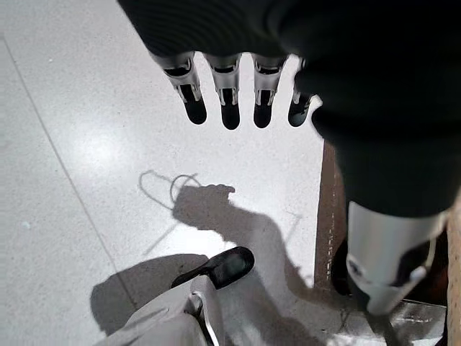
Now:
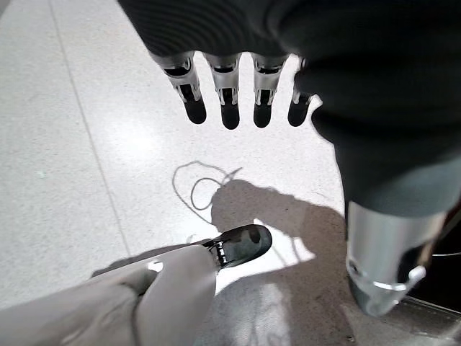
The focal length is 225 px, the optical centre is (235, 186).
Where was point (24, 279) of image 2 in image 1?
[27, 328]
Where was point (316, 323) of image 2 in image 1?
[296, 323]
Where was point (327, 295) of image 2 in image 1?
[302, 299]
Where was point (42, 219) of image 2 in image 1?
[35, 269]
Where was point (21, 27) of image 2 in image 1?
out of view
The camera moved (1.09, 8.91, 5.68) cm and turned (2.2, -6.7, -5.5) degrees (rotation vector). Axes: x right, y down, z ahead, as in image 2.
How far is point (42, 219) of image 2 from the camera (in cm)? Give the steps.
In image 1: (35, 269)
Lens distortion: small
Without the rotation = (35, 269) rotated by (-2.2, 6.7, 5.5) degrees = (69, 254)
Disparity in y = 254 - 219 = 35 px
Pixels from centre = 254 - 186 = 68 px
Depth = (focal length * move down - pixels from centre * move ahead) / disparity = (225 * 8.91 - 68 * 5.68) / 35 = (2004.75 - 386.24) / 35 = 1618.51 / 35 = 46.2 cm
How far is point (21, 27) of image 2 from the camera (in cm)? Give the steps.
In image 1: out of view, so can't triangulate
Estimated depth ~ 55.8 cm
